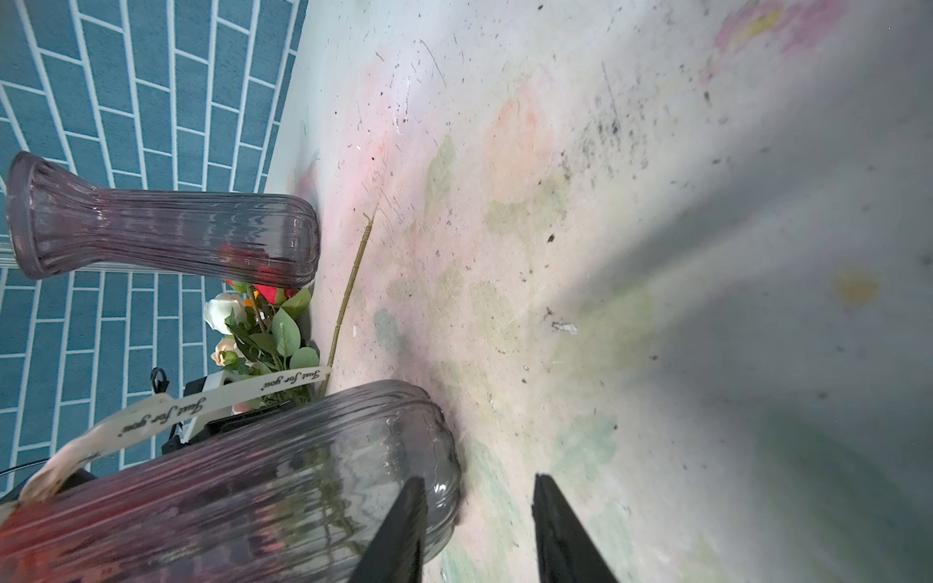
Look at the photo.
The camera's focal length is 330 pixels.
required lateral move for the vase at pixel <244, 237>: left
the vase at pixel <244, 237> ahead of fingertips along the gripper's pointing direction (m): 0.279
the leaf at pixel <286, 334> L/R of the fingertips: left
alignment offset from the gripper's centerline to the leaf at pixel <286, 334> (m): left 0.217; down 0.117
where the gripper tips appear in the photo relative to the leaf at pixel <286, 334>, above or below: below
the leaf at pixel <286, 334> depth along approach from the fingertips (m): 0.271
